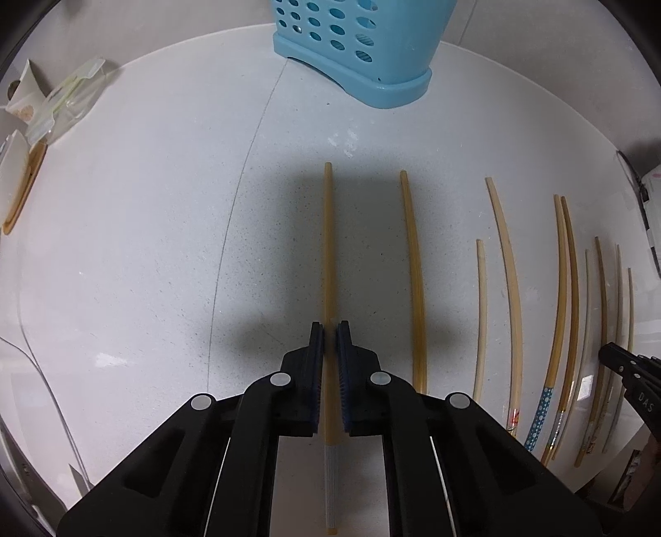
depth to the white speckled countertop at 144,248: 0.14 metres
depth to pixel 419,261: 0.14 metres
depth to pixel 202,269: 0.14 metres
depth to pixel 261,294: 0.14 metres
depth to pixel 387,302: 0.13 metres
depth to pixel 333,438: 0.12 metres
